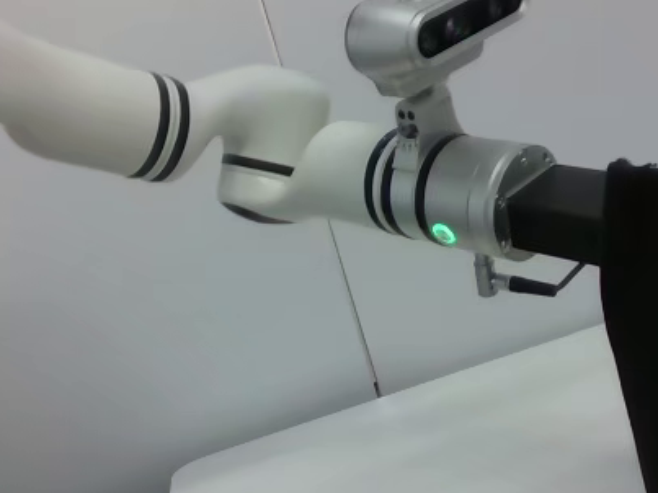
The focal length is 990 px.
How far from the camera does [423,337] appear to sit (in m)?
0.861

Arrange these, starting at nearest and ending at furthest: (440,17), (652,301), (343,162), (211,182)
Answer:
1. (652,301)
2. (440,17)
3. (343,162)
4. (211,182)

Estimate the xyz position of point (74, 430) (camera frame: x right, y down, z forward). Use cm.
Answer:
(-21.0, 15.2, 82.7)

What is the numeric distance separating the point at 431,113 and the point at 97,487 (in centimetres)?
50.2

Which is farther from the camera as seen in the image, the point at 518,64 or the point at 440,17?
the point at 518,64

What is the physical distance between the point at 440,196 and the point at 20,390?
0.472m

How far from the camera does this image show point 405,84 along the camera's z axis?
46.9 centimetres

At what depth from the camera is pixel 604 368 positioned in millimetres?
756

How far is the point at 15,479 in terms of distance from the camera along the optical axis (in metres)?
0.826

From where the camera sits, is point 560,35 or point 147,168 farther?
point 560,35

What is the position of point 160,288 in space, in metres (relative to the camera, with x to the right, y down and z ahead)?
(-0.139, 0.035, 0.824)

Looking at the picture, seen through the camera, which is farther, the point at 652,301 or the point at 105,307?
the point at 105,307

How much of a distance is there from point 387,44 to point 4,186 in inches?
17.74

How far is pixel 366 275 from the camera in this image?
84.6 centimetres

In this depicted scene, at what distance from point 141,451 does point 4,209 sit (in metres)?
0.227

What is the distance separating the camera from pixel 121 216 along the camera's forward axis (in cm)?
81.3

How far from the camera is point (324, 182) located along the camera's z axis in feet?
1.793

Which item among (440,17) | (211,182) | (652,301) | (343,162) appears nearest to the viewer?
(652,301)

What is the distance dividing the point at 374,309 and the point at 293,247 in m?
0.090

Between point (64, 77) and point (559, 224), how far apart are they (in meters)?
0.250

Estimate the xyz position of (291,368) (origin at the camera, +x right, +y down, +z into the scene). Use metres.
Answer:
(-0.032, 0.105, 0.847)

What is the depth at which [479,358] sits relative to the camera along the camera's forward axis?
0.871 meters

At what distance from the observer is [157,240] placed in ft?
2.688
